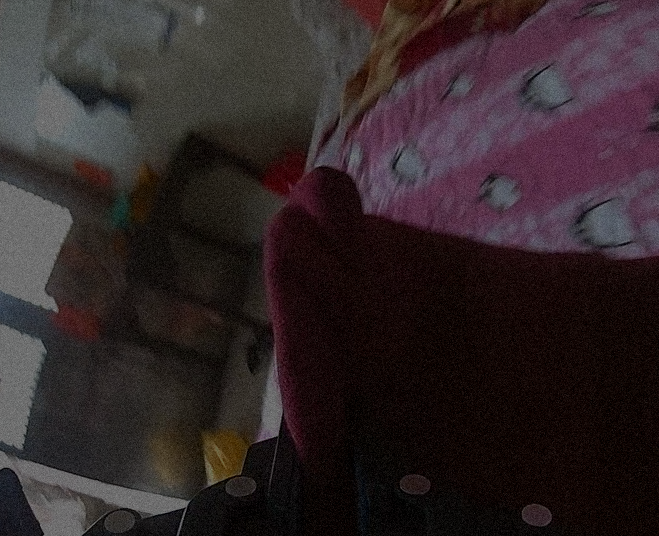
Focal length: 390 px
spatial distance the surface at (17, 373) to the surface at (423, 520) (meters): 2.292
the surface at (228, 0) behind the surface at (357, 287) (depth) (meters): 1.030
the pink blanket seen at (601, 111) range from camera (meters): 0.243
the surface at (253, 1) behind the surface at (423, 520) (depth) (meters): 1.085
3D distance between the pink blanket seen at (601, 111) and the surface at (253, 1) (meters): 1.306
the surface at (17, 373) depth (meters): 1.559
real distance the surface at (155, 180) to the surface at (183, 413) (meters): 1.282
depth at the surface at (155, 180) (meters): 1.790
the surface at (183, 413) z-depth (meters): 2.026
